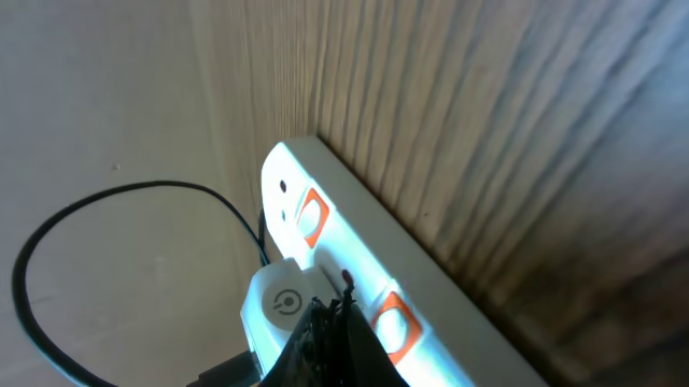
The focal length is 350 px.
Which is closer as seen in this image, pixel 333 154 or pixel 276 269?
pixel 276 269

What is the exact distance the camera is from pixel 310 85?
6.31 inches

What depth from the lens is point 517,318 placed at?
0.312ft

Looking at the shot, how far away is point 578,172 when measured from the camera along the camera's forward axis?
0.071 m

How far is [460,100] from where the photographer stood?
0.091 meters

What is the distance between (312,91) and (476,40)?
0.091m

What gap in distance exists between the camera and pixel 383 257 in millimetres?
117

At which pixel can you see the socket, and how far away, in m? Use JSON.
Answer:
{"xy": [349, 268], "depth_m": 0.125}

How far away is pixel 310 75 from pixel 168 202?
0.395 m

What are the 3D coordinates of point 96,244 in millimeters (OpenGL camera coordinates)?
(-327, -71, -462)

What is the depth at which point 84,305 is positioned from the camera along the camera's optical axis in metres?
0.522

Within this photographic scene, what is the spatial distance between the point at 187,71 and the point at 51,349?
315 millimetres

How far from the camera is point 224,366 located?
119 millimetres

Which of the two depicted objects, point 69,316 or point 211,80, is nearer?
point 211,80

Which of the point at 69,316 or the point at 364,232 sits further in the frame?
the point at 69,316

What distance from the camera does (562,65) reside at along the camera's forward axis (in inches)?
2.66

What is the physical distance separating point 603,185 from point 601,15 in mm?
31

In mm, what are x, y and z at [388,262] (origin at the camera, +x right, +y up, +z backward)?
(15, -23, -115)
